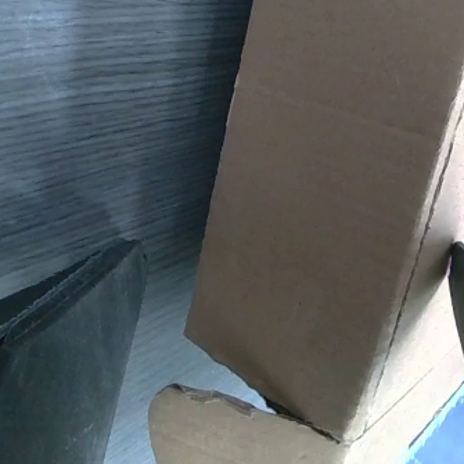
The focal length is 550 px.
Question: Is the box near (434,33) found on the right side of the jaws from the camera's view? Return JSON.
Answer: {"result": true}

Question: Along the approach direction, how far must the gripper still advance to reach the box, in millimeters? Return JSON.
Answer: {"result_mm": 13}

